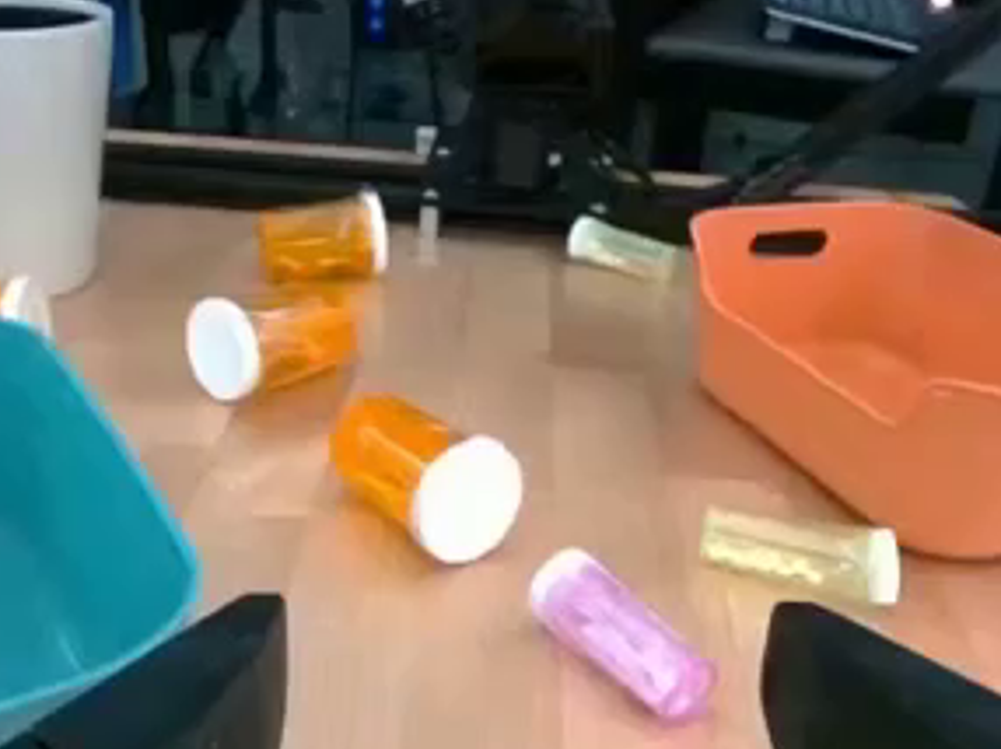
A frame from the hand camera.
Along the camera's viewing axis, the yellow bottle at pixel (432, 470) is 16.1 inches out.
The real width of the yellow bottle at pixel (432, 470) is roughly 1.6 inches.
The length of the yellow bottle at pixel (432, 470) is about 3.1 inches.
